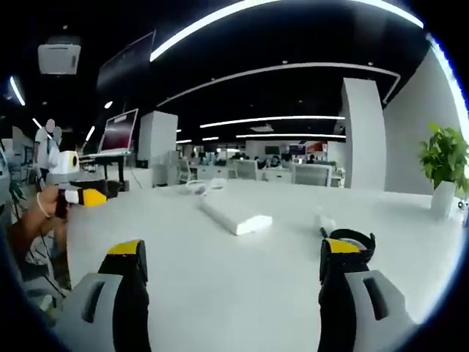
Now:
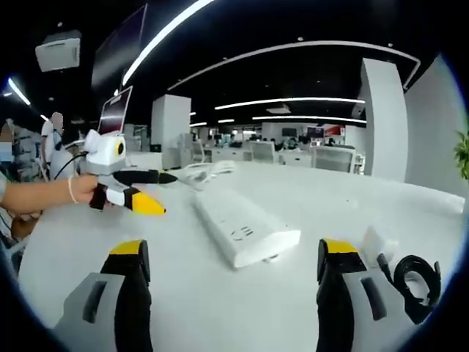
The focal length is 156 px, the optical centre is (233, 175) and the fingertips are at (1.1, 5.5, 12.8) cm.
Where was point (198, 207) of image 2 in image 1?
[206, 210]
